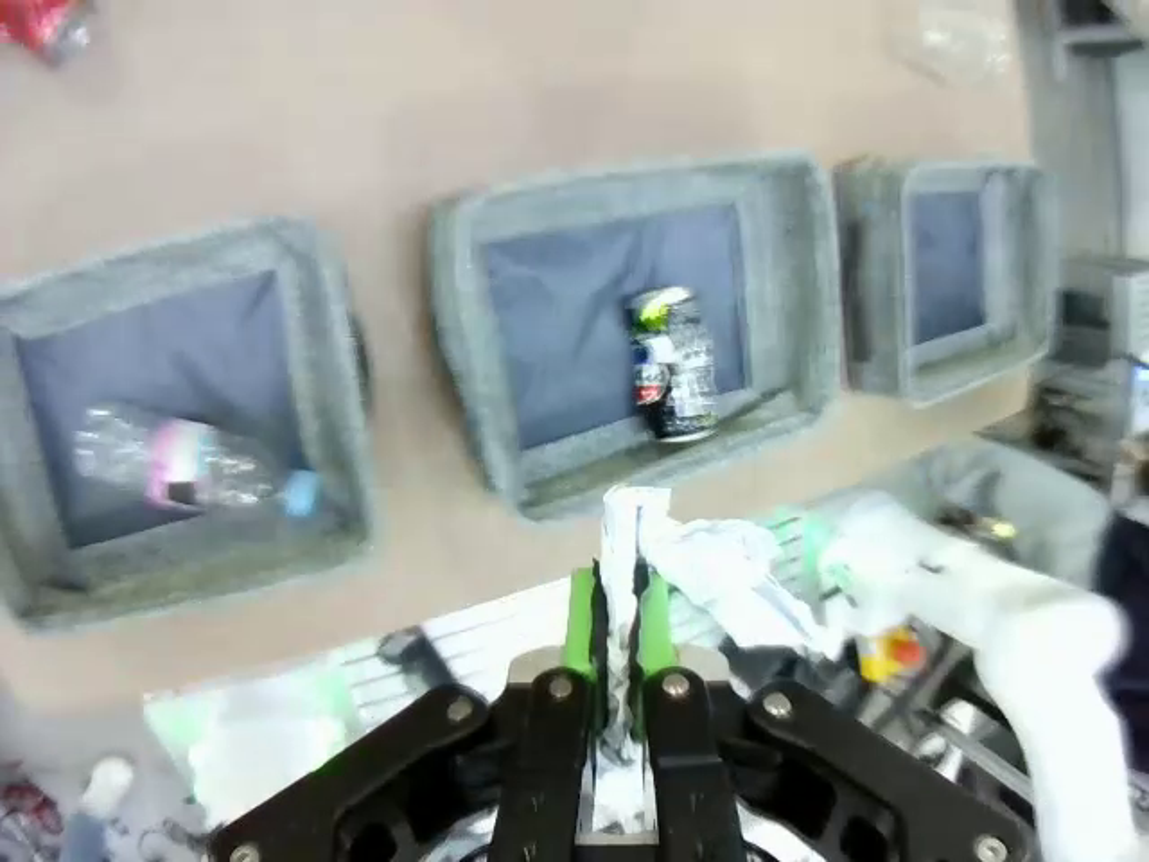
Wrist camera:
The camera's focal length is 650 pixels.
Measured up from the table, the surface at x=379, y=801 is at 38.3 cm.
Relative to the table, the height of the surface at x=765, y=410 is 3.8 cm.
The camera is 45.7 cm above the table.
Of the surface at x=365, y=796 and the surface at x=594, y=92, the surface at x=365, y=796 is higher.
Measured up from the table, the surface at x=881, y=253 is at 5.9 cm.
